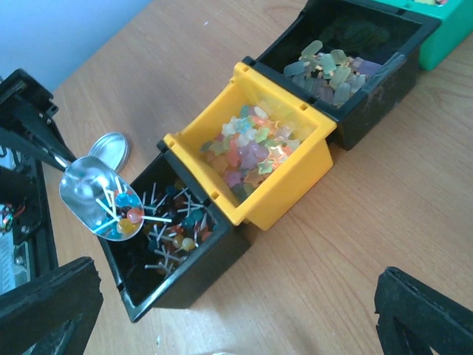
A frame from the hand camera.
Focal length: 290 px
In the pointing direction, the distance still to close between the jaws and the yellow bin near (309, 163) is 17.5 cm.
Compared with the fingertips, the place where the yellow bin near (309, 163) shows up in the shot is higher.
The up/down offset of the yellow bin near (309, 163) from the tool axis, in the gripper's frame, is 3.2 cm down.
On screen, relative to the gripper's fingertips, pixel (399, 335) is lower.
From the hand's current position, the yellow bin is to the right.
